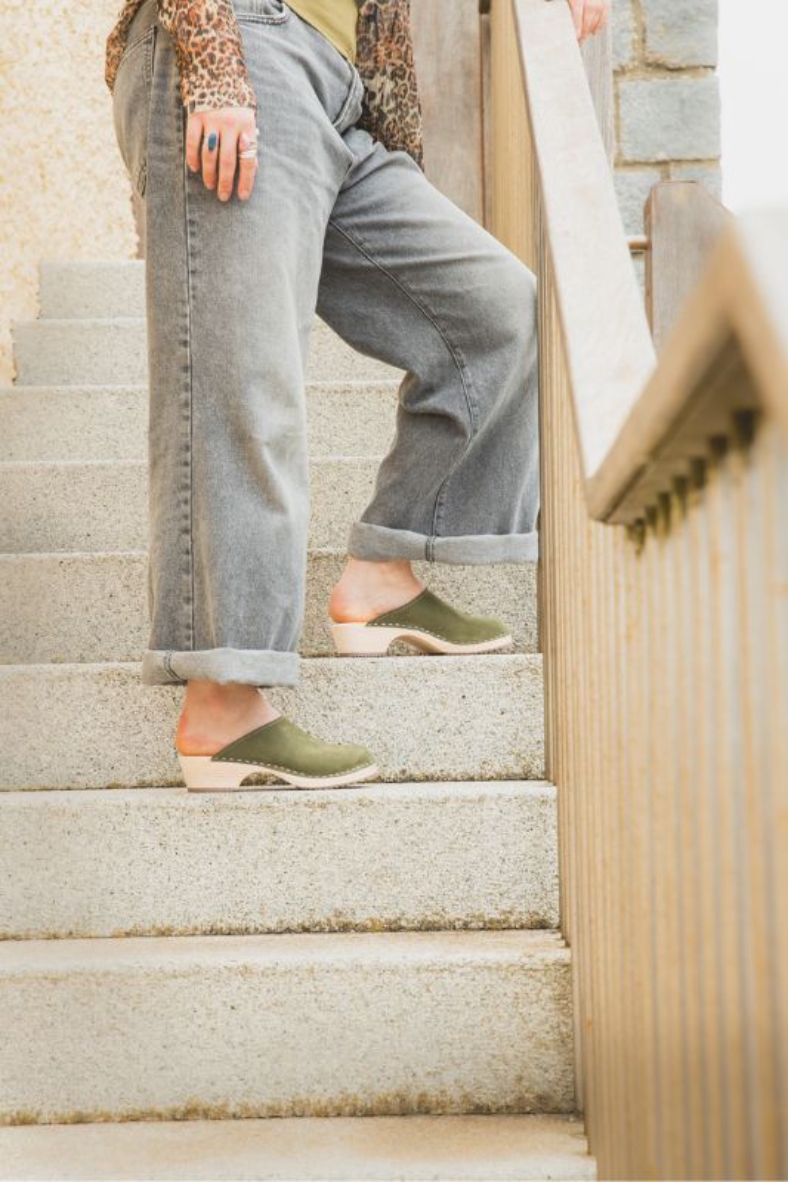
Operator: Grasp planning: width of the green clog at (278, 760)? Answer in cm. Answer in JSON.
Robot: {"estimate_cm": 7.9}
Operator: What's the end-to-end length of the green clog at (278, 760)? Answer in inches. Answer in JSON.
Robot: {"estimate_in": 9.4}
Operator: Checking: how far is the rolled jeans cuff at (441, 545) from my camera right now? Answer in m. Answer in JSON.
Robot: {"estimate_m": 2.802}
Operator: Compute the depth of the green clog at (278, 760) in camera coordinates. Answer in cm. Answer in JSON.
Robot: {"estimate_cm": 253.1}
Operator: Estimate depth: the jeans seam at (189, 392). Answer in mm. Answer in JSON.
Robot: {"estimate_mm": 2511}
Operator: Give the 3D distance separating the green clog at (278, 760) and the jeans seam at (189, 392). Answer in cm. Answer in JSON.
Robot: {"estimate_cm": 46.9}
